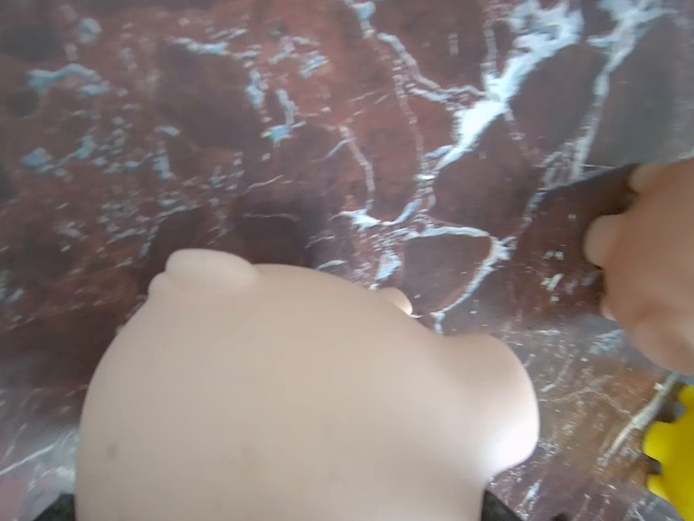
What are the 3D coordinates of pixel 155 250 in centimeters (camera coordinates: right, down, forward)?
(-6.8, -0.3, 12.7)

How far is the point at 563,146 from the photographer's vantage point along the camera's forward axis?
0.798 feet

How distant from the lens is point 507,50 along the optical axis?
20.8cm

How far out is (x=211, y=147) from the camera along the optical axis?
0.440 ft

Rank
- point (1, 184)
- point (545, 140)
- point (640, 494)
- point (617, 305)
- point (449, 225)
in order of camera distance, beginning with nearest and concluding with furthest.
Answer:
point (1, 184), point (449, 225), point (545, 140), point (617, 305), point (640, 494)

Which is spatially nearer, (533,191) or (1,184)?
(1,184)

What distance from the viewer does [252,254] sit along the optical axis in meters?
0.148

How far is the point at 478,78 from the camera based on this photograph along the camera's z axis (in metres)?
0.200

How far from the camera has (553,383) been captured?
27.8cm

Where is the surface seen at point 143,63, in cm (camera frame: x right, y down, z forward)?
(-6.6, -5.9, 11.9)

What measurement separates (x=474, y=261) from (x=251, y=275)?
15.7cm

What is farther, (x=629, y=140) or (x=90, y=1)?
(x=629, y=140)

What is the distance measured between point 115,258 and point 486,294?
7.33 inches

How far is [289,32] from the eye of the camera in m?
0.145

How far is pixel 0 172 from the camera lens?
0.326 feet

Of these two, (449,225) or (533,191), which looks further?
(533,191)

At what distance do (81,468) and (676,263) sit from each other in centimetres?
26.1

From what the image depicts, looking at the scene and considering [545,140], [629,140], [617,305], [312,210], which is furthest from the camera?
[629,140]

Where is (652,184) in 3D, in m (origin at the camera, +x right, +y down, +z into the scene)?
(0.171, -0.039, 0.266)

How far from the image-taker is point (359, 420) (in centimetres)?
7.2

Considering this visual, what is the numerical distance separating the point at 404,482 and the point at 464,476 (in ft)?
0.049

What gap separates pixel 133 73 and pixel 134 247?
5.2 cm

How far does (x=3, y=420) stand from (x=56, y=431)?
1.6 cm
